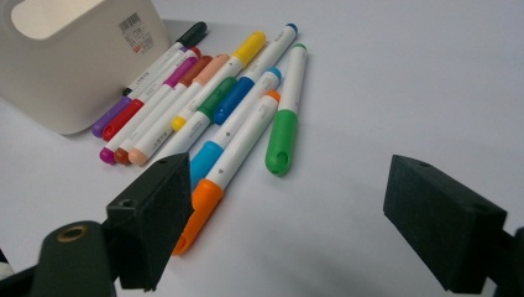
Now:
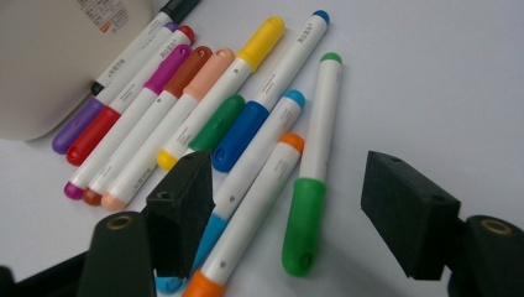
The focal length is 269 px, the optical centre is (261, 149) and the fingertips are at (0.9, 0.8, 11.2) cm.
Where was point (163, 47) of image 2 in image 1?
[178, 61]
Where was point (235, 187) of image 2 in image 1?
[230, 126]
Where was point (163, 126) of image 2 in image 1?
[177, 103]
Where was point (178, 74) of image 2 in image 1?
[188, 72]
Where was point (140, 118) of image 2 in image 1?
[159, 101]
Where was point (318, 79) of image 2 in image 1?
[289, 60]
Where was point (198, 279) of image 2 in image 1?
[202, 184]
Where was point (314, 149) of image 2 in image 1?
[287, 96]
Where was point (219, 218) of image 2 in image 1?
[218, 146]
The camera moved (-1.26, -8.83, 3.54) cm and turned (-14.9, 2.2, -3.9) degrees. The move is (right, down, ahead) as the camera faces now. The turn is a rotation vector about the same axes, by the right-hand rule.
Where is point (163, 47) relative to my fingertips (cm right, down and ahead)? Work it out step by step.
Same point in image 1: (178, 61)
Lens distortion: small
Without the rotation = (178, 61) rotated by (14.9, -2.2, 3.9) degrees = (164, -35)
Parallax in y = -35 - 47 = -82 px
Pixels from centre = -35 - 149 = -184 px
Depth = (focal length * move down - pixels from centre * move ahead) / parallax = (269 * (-8.83) - (-184) * 3.54) / (-82) = (-2375.27 - (-651.36)) / (-82) = -1723.91 / (-82) = 21.0 cm
Right of the camera = (x - centre x) * depth / focal length = (163 - 261) * 21.0 / 269 = -7.7 cm
Down from the camera = (y - centre y) * depth / focal length = (47 - 149) * 21.0 / 269 = -8.0 cm
Offset = (right, down, depth) - fingertips = (-7.7, -8.0, 21.0) - (0.9, 0.8, 11.2) = (-8.6, -8.8, 9.8) cm
Would the fingertips close on that exact spot? no
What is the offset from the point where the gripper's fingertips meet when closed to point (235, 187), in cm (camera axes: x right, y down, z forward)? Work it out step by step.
Same point in image 1: (230, 126)
Lens distortion: small
Without the rotation = (230, 126) rotated by (14.9, -2.2, 3.9) degrees = (221, 49)
Parallax in y = 49 - 187 = -138 px
Pixels from centre = 49 - 149 = -100 px
Depth = (focal length * move down - pixels from centre * move ahead) / parallax = (269 * (-8.83) - (-100) * 3.54) / (-138) = (-2375.27 - (-354)) / (-138) = -2021.27 / (-138) = 14.6 cm
Right of the camera = (x - centre x) * depth / focal length = (235 - 261) * 14.6 / 269 = -1.4 cm
Down from the camera = (y - centre y) * depth / focal length = (187 - 149) * 14.6 / 269 = 2.1 cm
Offset = (right, down, depth) - fingertips = (-1.4, 2.1, 14.6) - (0.9, 0.8, 11.2) = (-2.3, 1.3, 3.4) cm
Would the fingertips close on that exact spot? no
